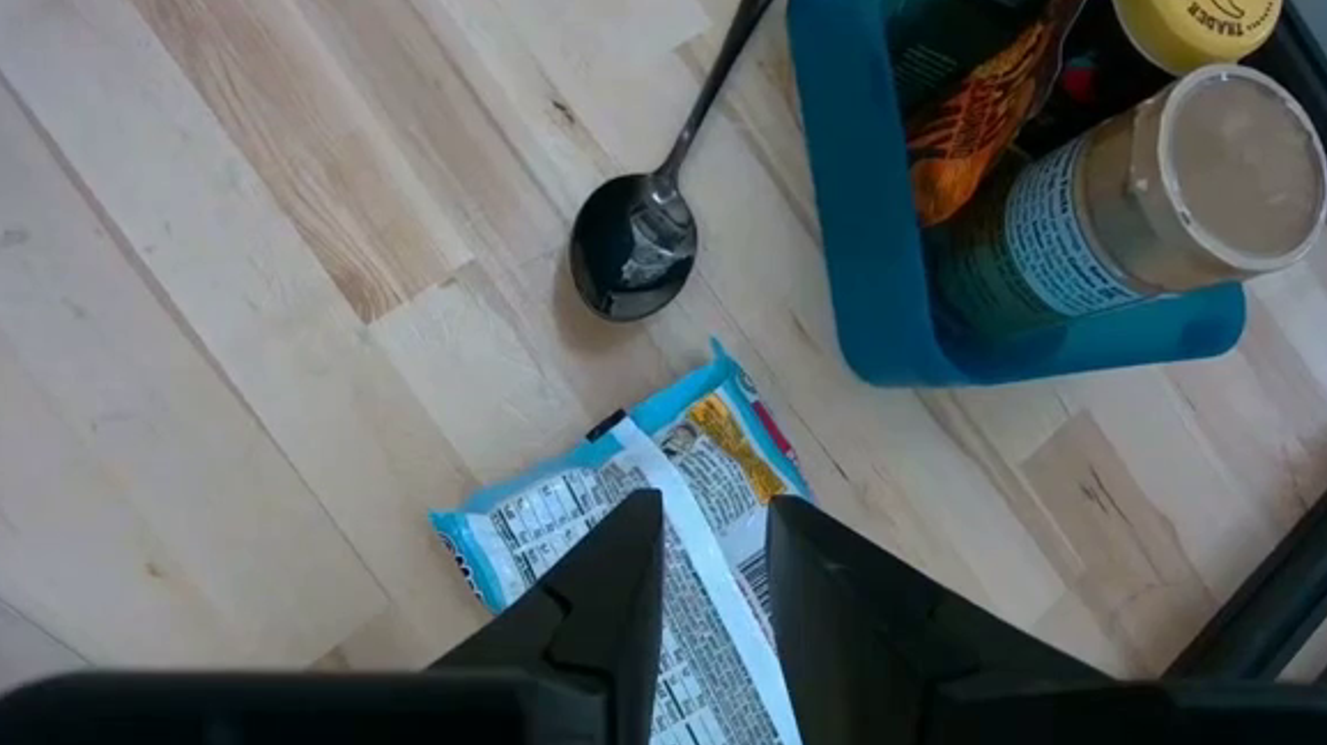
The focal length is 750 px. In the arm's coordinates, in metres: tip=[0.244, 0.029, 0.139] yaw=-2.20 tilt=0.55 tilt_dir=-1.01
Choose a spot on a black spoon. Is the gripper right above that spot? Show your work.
Black spoon: pixel (635, 235)
Where the gripper would land: (578, 515)
Offset right in the picture ~ 0.014 m
Offset up in the picture ~ 0.092 m
Picture right, in the arm's axes = (cos(yaw), sin(yaw)) = (cos(-2.20), sin(-2.20)) = (-0.589, -0.808)
Picture up, in the arm's axes = (-sin(yaw), cos(yaw)) = (0.808, -0.589)
Move = offset right * picture right + offset up * picture up = 0.014 * (-0.589, -0.808) + 0.092 * (0.808, -0.589) = (0.066, -0.065) m
Goal = tip + move = (0.244, 0.029) + (0.066, -0.065) = (0.310, -0.036) m
Distance to move = sqrt(0.066**2 + (-0.065)**2) = 0.093 m
Lined up (within 0.02 m)? 0.093 >= 0.02, so no
